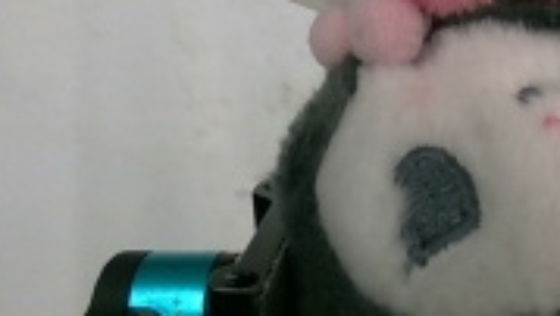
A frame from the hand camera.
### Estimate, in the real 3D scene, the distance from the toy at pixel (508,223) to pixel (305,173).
2.1 cm

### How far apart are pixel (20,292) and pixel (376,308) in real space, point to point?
19.5 cm

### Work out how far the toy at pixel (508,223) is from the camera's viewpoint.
5.2 cm

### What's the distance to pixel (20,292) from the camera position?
22.8 cm

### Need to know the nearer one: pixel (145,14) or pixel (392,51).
Pixel (392,51)

